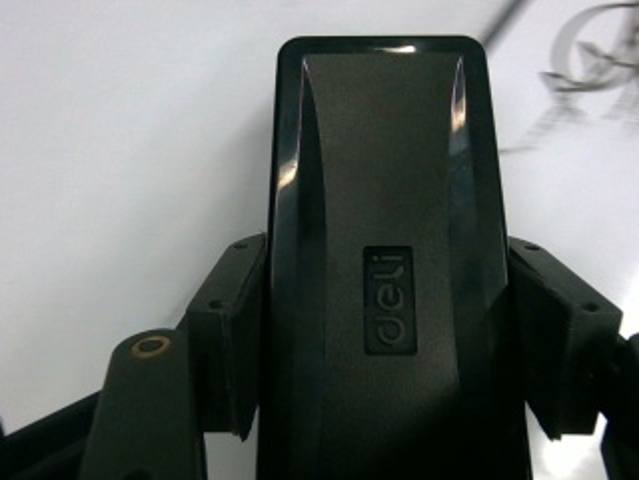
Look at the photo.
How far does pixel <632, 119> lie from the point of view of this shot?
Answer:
It's roughly 12.2 cm from the lens.
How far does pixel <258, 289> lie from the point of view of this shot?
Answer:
It's roughly 7.9 cm from the lens.
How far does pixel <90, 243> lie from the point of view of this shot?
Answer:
It's roughly 13.8 cm from the lens.
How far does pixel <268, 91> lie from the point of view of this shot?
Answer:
It's roughly 14.5 cm from the lens.
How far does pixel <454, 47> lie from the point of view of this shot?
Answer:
It's roughly 9.3 cm from the lens.
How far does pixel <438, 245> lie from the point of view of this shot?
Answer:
It's roughly 8.1 cm from the lens.
